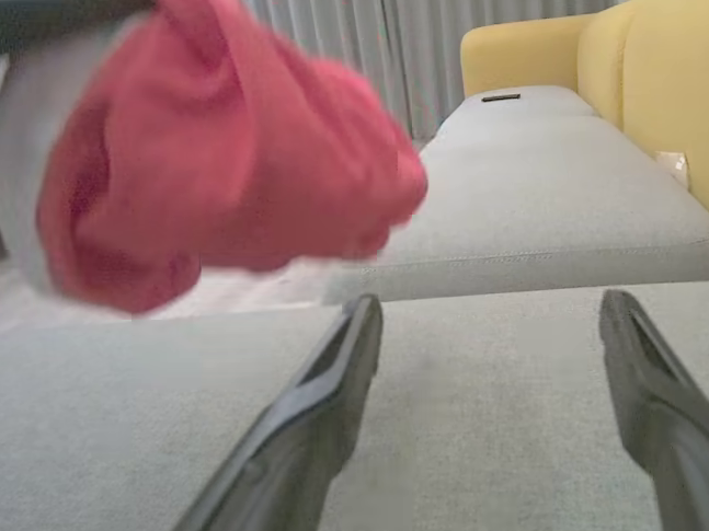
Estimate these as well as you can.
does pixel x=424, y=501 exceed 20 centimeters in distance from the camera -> yep
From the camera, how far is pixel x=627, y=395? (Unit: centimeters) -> Pixel x=627, y=395 sits about 7.9 centimeters away.
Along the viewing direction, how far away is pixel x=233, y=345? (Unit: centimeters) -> Maybe 47.3 centimeters.
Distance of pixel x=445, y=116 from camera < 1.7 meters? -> nope
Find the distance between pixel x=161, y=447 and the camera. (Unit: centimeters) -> Maybe 35.4 centimeters.
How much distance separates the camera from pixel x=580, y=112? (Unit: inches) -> Around 62.5 inches.
